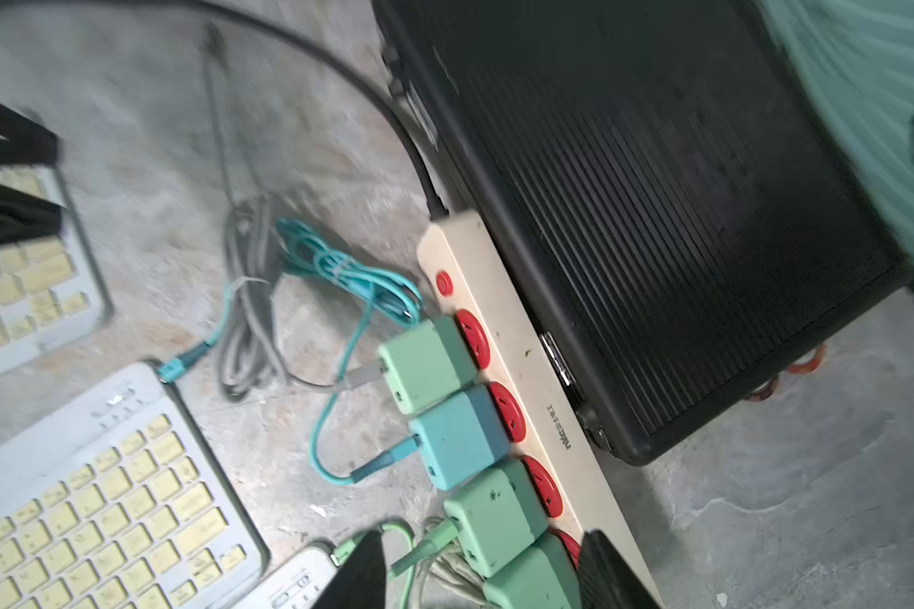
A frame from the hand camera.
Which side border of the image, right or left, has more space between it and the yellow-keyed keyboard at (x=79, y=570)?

right

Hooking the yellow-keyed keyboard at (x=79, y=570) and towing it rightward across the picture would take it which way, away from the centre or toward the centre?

toward the centre

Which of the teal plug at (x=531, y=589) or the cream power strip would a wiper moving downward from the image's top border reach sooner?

the cream power strip

